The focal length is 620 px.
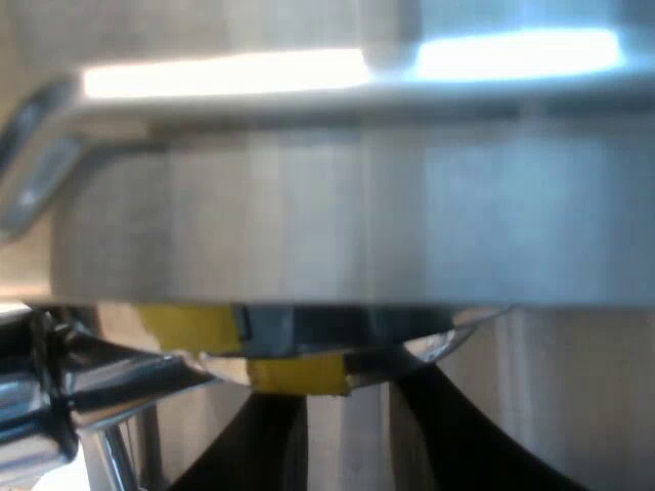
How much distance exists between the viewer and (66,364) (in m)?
0.18

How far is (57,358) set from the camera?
17.8cm

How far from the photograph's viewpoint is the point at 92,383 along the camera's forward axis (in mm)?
180

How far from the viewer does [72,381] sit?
17.9 centimetres

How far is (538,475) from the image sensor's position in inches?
2.72
